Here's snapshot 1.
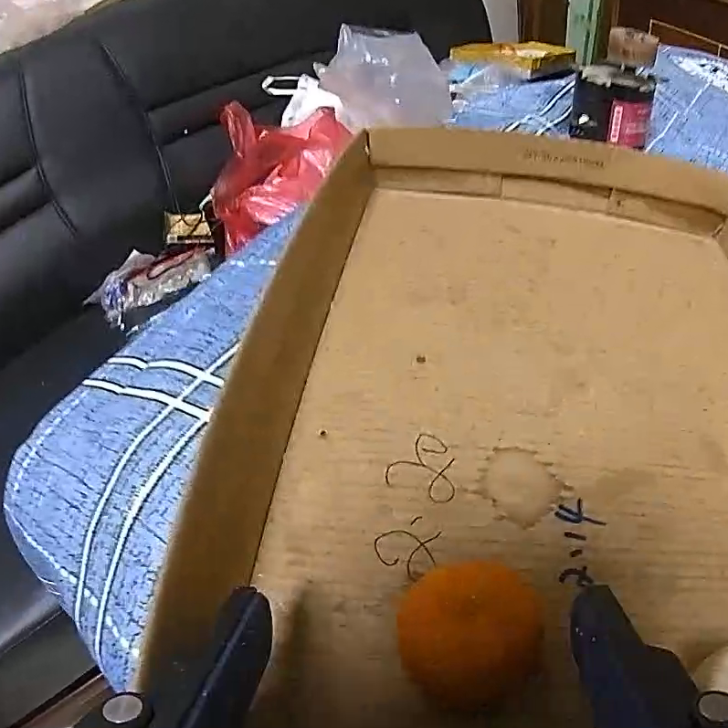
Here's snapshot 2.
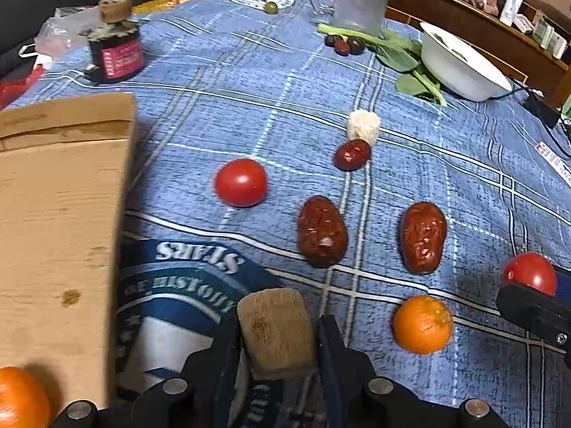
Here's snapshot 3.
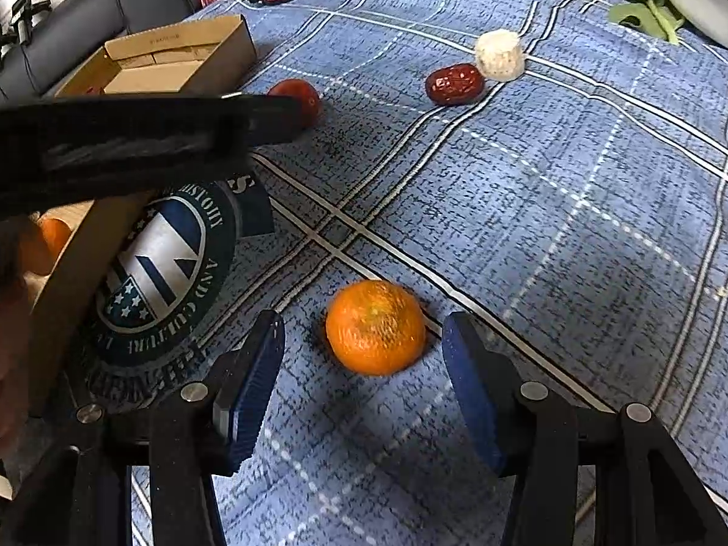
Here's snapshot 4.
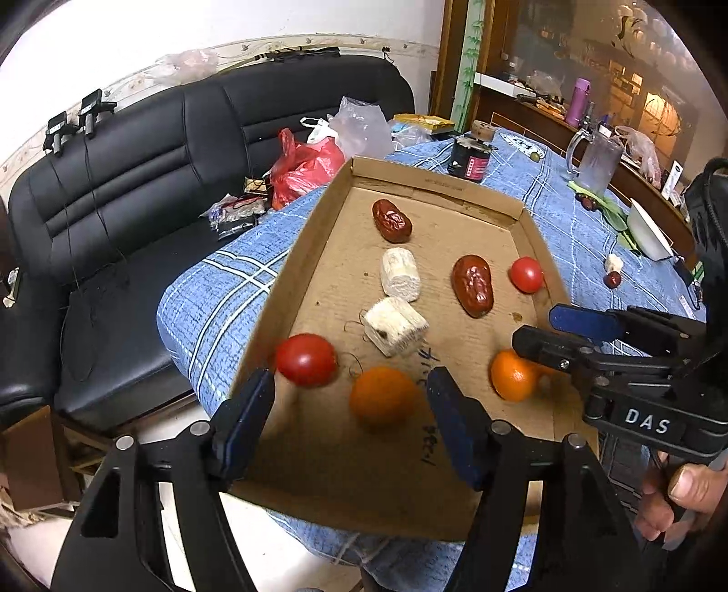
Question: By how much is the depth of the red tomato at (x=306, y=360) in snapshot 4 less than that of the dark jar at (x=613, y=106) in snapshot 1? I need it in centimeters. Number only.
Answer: 17.3

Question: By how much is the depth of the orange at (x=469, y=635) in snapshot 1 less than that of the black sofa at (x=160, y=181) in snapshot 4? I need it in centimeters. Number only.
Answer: 59.9

